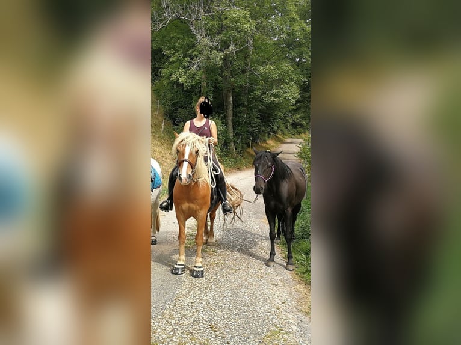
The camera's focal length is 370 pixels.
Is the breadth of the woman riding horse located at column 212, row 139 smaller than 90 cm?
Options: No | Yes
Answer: Yes
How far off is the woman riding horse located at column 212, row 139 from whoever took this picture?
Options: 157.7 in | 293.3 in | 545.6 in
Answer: 157.7 in
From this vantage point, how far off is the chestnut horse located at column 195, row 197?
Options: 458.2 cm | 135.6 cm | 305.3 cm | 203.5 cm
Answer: 458.2 cm
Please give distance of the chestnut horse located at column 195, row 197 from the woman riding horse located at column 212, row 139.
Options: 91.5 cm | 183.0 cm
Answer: 91.5 cm
